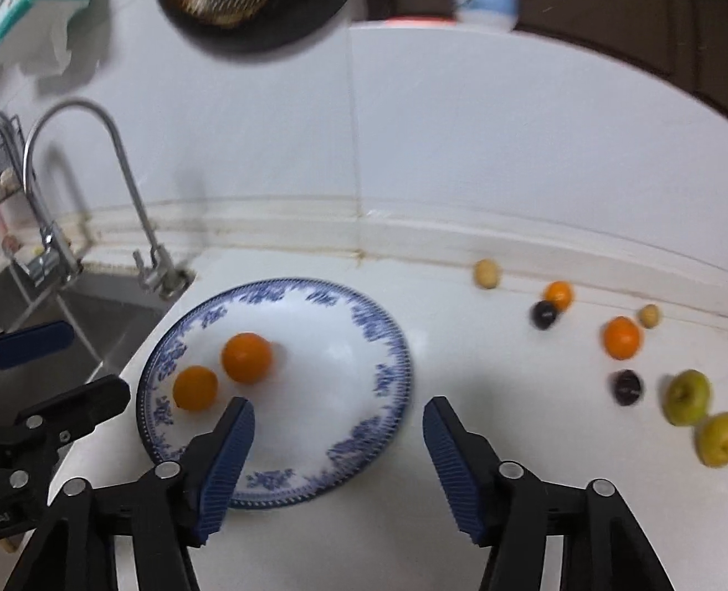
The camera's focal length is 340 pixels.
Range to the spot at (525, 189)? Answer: 30.1 cm
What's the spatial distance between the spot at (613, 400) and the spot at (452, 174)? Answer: 25.3 cm
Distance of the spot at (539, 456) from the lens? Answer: 19.3 cm
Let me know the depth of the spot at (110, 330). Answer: 32.2 cm
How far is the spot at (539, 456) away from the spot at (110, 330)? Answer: 44.5 cm
